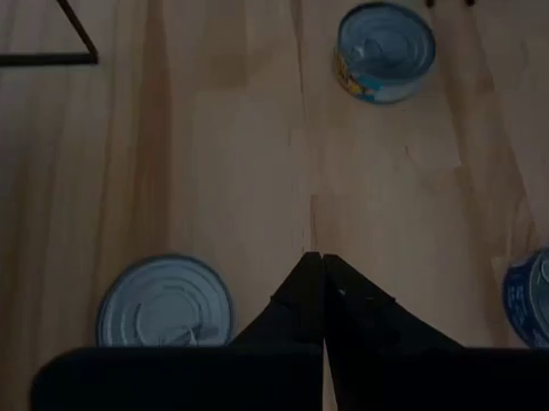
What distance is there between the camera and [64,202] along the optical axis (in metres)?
0.290

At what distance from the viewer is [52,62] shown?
33.1cm

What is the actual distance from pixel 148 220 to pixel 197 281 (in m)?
0.074

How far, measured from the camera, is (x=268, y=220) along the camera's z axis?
289 mm

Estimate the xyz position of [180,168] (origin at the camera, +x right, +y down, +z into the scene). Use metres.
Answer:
(-0.075, -0.030, 0.302)

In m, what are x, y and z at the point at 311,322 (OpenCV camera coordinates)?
(0.007, 0.021, 0.065)

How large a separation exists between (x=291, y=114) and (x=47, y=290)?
229 millimetres

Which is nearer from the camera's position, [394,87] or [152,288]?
[152,288]

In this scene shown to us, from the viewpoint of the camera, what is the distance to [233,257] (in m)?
0.279

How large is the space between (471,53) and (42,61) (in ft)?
1.294

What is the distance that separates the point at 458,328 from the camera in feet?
0.869

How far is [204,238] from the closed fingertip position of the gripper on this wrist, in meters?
0.188

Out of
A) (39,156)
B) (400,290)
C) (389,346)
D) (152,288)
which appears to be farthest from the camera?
(39,156)

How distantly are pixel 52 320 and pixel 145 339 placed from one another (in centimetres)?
8.2

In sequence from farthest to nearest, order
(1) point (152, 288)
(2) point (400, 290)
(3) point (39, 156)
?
(3) point (39, 156), (2) point (400, 290), (1) point (152, 288)

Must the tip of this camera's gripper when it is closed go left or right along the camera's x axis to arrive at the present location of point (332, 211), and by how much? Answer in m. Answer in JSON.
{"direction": "right", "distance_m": 0.030}

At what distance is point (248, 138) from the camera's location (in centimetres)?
31.2

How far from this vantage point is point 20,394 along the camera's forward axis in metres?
0.246

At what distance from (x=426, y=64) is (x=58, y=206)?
0.314 m

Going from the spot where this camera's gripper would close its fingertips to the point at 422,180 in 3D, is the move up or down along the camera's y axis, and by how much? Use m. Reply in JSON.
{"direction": "up", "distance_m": 0.041}

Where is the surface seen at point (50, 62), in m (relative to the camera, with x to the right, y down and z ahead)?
(-0.194, -0.125, 0.331)

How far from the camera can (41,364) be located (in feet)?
0.827

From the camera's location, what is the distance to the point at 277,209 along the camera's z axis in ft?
0.958

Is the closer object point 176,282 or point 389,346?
point 389,346

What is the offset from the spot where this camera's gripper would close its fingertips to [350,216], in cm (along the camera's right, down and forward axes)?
(4.5, -1.1, 18.3)

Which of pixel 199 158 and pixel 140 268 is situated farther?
pixel 199 158

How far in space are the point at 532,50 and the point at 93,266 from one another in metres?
0.443
